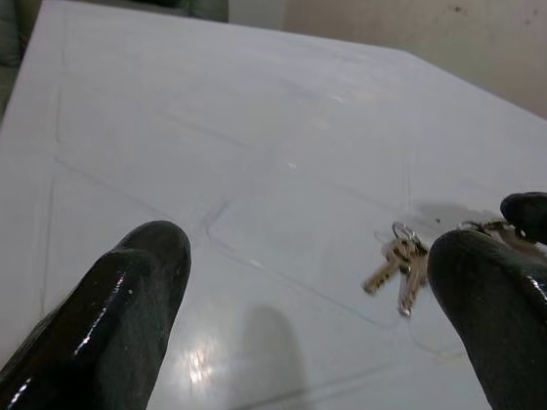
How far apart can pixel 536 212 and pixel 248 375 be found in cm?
19.8

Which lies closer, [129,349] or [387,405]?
[129,349]

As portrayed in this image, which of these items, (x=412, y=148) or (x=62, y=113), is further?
(x=412, y=148)

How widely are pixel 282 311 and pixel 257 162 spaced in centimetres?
14.5

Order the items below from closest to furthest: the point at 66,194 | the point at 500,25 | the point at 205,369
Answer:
1. the point at 205,369
2. the point at 66,194
3. the point at 500,25

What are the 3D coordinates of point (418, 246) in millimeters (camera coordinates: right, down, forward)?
(85, 24, 231)

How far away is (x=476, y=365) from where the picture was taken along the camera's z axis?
84mm

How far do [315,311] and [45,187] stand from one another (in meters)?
0.16

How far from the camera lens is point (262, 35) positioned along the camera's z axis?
0.76 m

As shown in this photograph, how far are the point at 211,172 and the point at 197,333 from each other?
5.33 inches

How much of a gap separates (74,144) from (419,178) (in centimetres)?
25.9

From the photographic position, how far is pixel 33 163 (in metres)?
0.23

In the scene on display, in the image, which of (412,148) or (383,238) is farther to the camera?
(412,148)

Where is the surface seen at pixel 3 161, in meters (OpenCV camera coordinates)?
(-0.154, -0.025, 0.231)

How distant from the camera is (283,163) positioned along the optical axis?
301 mm

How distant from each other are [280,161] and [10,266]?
0.19 m

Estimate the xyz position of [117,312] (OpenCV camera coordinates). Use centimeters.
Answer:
(-2.5, 1.7, 6.4)

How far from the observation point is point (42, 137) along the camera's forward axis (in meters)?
0.26

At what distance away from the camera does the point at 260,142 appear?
0.33 meters

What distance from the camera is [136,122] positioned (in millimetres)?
313

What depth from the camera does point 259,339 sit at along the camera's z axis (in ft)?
0.52

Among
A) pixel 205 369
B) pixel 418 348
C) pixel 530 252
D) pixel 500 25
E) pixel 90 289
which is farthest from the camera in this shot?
pixel 500 25

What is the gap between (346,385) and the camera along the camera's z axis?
147 mm
